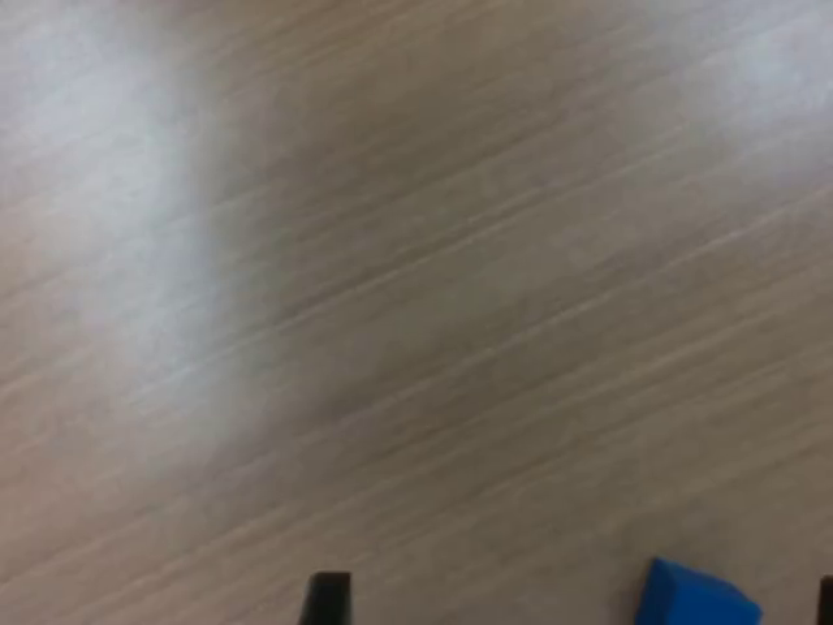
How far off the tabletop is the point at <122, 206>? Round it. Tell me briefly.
Its height is 0 cm.
